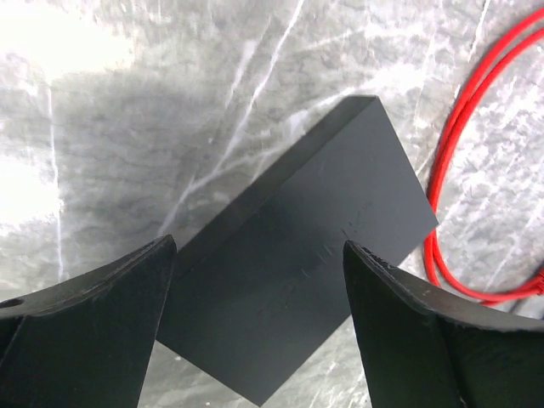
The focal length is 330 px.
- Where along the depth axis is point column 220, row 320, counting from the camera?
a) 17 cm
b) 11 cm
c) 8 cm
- a
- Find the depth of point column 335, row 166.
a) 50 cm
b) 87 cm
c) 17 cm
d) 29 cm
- c
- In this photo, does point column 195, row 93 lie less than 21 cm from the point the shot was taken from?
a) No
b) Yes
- b
